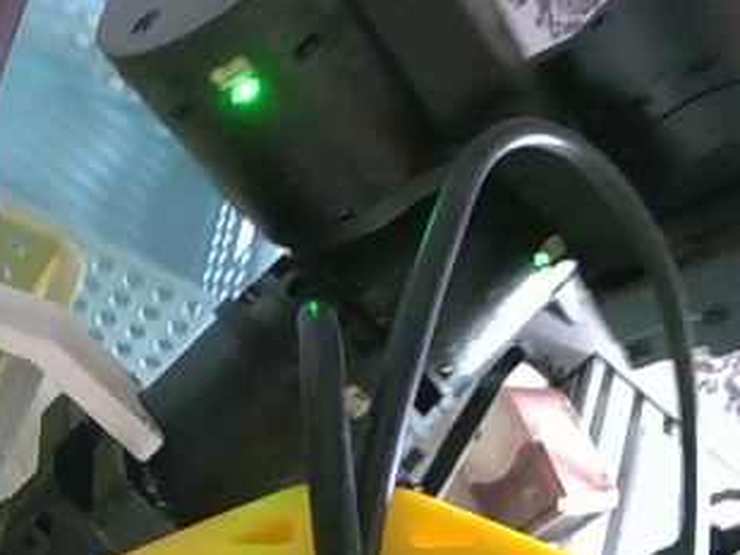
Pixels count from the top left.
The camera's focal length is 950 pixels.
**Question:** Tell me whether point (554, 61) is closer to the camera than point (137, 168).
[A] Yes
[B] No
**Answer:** [A]

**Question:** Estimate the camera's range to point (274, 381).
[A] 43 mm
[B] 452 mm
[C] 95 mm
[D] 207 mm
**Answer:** [D]

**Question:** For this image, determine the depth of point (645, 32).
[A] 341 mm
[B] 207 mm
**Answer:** [B]

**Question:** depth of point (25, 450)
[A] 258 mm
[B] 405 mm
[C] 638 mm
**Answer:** [B]

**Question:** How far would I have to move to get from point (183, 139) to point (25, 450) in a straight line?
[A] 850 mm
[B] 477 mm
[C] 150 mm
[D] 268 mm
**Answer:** [D]

